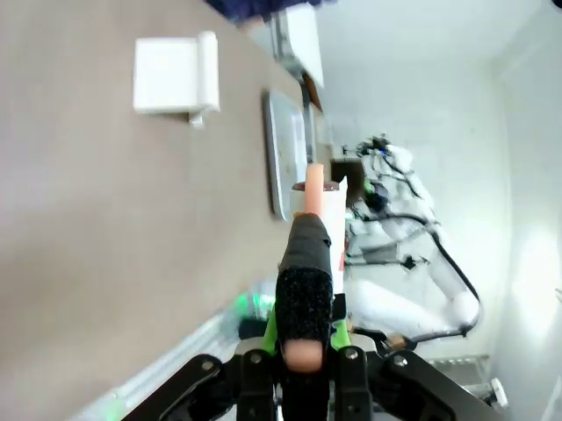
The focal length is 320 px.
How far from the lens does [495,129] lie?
3.19 metres

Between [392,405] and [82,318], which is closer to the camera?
[392,405]

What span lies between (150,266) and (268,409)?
1.169 ft

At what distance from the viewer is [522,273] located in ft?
9.22

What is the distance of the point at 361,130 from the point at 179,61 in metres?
3.81

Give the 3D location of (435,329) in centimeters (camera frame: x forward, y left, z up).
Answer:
(86.1, -47.6, -35.2)

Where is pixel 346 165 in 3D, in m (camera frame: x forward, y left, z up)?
(0.951, -0.198, 0.152)

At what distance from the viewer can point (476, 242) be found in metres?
3.53

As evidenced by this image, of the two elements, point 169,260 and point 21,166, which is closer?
point 21,166

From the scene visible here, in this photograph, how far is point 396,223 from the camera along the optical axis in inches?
44.12

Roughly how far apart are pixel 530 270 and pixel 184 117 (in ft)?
11.84

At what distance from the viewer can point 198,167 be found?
1.660 feet

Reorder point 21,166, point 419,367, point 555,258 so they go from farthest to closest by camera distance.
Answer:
point 555,258 → point 21,166 → point 419,367

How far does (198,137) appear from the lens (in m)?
0.51

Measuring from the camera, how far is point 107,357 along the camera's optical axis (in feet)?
0.99

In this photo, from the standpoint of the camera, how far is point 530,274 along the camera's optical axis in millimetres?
2609

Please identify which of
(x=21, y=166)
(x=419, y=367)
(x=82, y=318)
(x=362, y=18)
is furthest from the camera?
(x=362, y=18)

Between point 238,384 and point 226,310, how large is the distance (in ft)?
2.56

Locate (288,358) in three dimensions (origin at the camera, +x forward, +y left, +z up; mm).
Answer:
(101, -2, -49)

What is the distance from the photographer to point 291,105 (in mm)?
960

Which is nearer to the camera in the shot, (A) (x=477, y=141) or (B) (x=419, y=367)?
(B) (x=419, y=367)

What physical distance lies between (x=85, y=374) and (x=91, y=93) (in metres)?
0.31

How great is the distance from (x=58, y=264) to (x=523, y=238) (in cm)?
387.6
